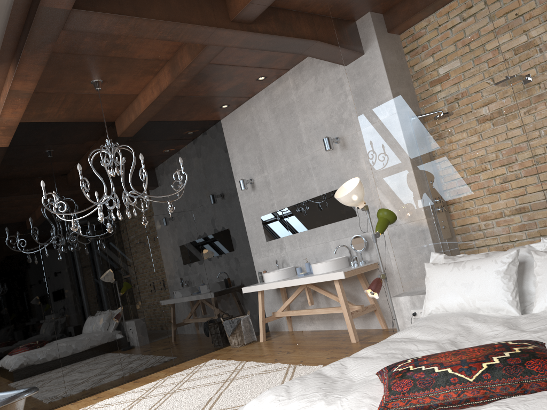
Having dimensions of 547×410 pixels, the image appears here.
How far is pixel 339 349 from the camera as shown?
487 centimetres

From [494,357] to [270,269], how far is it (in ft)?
17.2

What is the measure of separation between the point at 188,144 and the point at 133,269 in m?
2.05

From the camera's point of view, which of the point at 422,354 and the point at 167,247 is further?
the point at 167,247

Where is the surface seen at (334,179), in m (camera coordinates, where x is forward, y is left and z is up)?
(5.72, -0.73, 0.31)

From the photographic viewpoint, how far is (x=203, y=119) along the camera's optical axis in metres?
7.27

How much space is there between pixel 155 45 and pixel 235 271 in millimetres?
3546

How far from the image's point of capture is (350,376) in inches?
99.6

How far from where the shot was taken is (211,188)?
711cm

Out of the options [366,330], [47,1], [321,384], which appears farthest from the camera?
[366,330]

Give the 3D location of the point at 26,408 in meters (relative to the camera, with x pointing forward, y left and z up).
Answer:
(5.12, 2.66, -2.20)

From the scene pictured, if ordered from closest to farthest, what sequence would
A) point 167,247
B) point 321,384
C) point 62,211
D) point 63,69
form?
point 321,384, point 63,69, point 62,211, point 167,247

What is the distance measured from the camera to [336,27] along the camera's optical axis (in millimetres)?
4577

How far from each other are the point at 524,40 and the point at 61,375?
5576 millimetres

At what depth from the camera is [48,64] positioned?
4536mm

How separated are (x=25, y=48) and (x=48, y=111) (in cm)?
214

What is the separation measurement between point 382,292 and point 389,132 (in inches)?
78.2

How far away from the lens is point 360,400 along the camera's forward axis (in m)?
2.03

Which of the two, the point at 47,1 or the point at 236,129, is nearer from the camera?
the point at 47,1

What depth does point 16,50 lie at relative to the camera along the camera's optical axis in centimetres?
379

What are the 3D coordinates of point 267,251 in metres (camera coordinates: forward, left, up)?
(6.95, 0.09, -0.68)

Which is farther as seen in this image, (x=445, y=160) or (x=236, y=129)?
(x=236, y=129)

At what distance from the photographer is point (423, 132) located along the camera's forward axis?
397 centimetres
